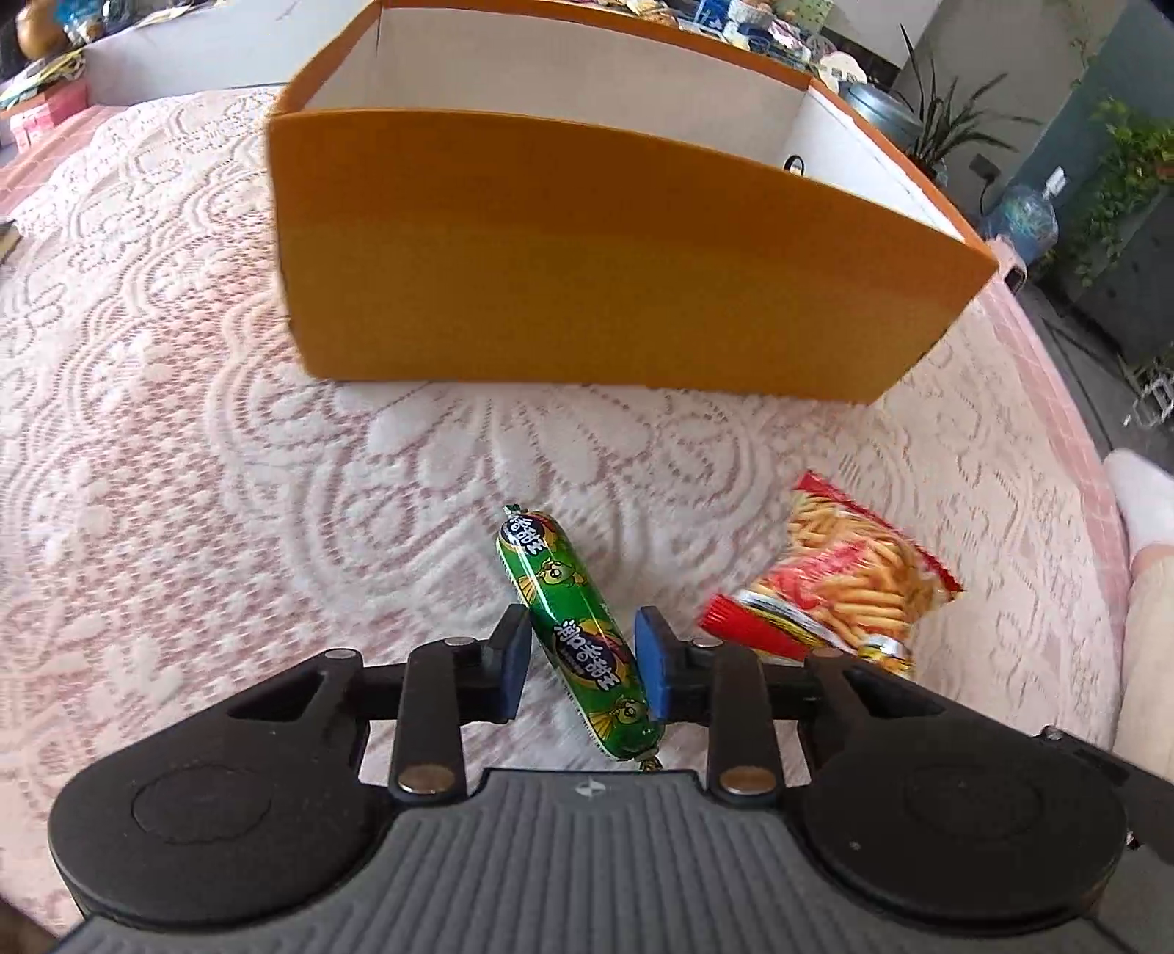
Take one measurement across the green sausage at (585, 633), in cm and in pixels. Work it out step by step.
Physical span ~ 2.1 cm
Edge pixels: (547, 654), (612, 619)
Apparent span = sqrt((612 - 547)**2 + (654 - 619)**2) = 74 px
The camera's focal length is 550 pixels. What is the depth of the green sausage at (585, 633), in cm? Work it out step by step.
Distance from the camera = focal length * physical span / apparent span = 550 * 2.1 / 74 = 15.6 cm
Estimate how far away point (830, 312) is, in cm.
20.2
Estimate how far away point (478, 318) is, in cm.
18.3
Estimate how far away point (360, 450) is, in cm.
18.8
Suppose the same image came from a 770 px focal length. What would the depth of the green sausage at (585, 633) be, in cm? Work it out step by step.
Distance from the camera = focal length * physical span / apparent span = 770 * 2.1 / 74 = 21.9 cm
